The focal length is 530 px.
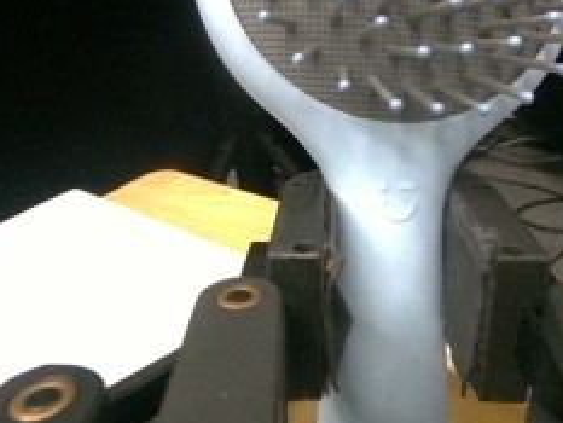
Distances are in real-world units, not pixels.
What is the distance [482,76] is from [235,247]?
34.8cm

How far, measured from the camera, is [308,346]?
2.99 inches

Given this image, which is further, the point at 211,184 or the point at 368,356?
the point at 211,184

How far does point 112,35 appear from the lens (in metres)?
1.155

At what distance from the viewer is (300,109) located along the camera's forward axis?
0.274ft

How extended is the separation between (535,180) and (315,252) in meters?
1.783

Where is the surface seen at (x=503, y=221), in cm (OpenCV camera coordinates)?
(3.4, 0.2, 7.7)

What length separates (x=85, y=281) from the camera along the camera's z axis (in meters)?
0.386

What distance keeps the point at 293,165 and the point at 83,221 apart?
3.240 ft

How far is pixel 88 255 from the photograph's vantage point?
41.8cm

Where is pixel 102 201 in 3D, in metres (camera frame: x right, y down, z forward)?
(-0.160, -0.009, 0.493)

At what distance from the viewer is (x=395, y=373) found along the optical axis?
0.088 metres

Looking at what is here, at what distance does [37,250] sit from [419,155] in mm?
411

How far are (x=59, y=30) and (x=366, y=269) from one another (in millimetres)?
1130

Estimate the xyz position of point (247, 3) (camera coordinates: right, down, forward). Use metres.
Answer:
(-0.005, -0.031, 0.079)

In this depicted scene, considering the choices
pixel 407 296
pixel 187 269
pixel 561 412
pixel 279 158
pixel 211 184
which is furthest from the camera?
pixel 279 158

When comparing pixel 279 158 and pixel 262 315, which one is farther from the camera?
pixel 279 158

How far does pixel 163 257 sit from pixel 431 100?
0.342 m

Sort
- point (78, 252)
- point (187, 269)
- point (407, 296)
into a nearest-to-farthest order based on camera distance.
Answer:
point (407, 296) → point (187, 269) → point (78, 252)

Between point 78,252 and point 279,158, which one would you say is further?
point 279,158

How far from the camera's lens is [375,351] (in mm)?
89

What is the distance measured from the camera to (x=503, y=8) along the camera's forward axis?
7.7 centimetres

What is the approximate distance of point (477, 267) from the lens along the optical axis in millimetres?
72
